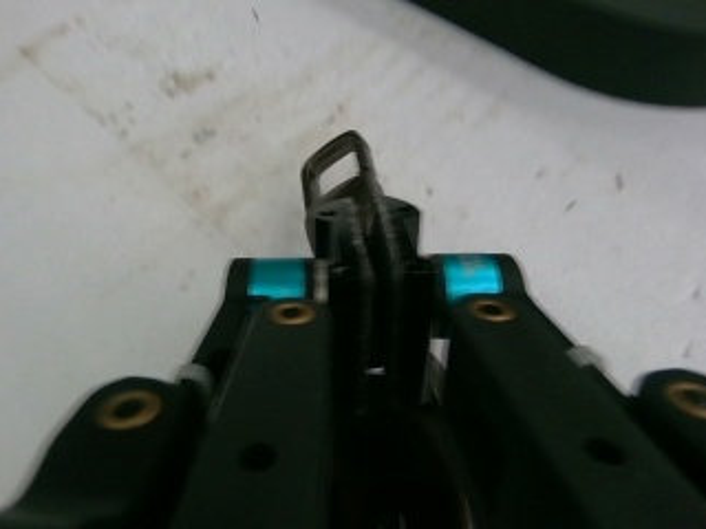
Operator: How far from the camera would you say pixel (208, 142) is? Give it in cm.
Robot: 16.6cm
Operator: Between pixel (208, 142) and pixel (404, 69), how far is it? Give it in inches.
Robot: 3.1in
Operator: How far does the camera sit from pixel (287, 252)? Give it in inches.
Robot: 5.7in
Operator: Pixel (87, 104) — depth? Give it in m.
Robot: 0.176m
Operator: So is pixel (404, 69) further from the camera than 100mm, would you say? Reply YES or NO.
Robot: YES
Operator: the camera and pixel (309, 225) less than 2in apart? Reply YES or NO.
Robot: NO
